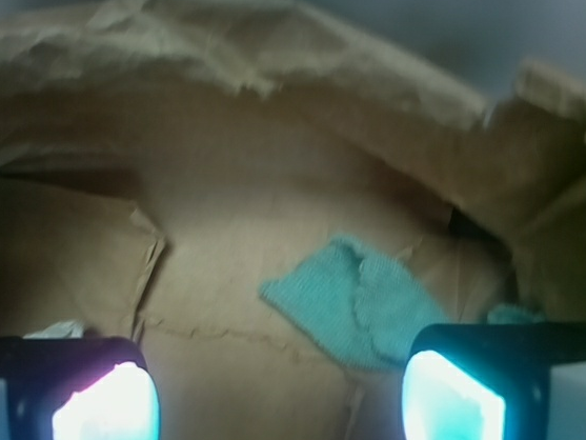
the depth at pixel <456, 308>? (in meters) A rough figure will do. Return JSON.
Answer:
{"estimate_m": 0.16}
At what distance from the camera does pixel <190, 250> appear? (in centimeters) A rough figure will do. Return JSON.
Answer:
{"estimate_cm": 17}
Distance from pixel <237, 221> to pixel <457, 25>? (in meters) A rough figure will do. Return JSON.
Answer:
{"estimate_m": 0.18}
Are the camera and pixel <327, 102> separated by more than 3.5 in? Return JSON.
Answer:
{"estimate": true}
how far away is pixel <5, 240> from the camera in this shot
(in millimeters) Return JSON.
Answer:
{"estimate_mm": 154}
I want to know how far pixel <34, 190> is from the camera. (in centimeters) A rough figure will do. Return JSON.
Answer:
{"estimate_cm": 16}
